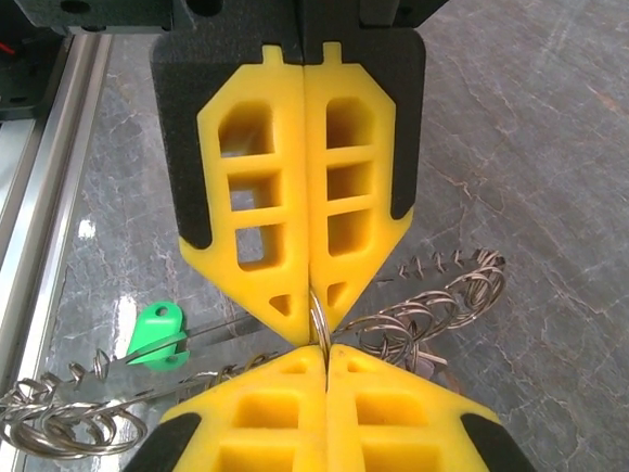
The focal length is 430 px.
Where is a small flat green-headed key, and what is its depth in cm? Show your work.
Location: (156, 336)
Edges: (157, 302), (157, 369)
Apparent span = 369 - 302 = 67 px
True span ≈ 3.3 cm
Depth = focal length × true span / apparent span = 430 × 3.3 / 67 = 21.2 cm
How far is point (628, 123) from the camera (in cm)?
32.2
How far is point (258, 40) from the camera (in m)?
0.075
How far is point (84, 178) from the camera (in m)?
0.270
